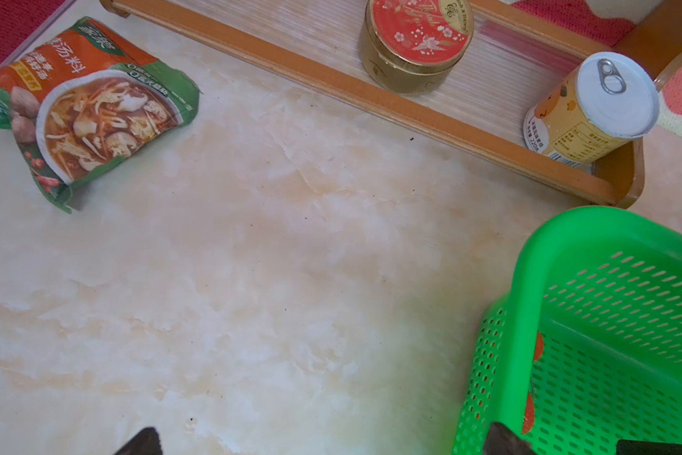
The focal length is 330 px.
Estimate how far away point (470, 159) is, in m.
0.314
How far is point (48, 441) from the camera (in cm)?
20.2
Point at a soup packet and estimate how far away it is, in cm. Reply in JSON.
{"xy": [89, 97], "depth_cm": 25.2}
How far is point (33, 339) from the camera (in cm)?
21.7
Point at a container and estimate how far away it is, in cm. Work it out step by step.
Position in the image: (417, 30)
Opposite edges: (365, 15), (466, 49)
Size in the image = √((466 − 365)² + (49 − 15)²) = 107 px
Real size ≈ 9.4 cm
Depth = focal length × real size / size in the image = 330 × 9.4 / 107 = 29.0 cm
